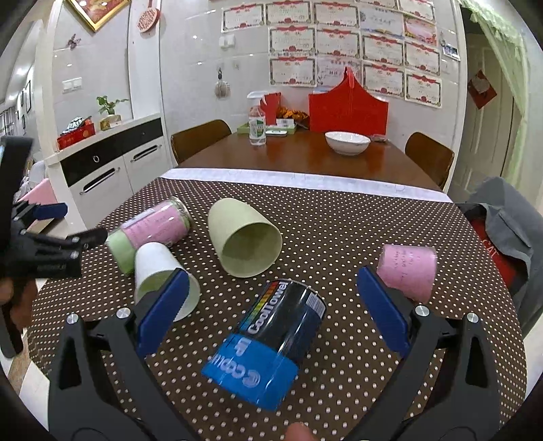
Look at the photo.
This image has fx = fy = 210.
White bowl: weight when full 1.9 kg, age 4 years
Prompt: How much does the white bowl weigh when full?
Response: 1.9 kg

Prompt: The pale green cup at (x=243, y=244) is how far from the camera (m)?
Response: About 0.282 m

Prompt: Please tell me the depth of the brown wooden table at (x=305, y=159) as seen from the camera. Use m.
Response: About 0.628 m

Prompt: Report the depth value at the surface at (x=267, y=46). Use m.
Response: About 0.966 m

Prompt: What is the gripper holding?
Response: Nothing, it looks empty

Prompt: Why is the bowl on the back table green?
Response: The bowl on the back table is white, not green.

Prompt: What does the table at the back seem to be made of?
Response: It seems to be made of wood.

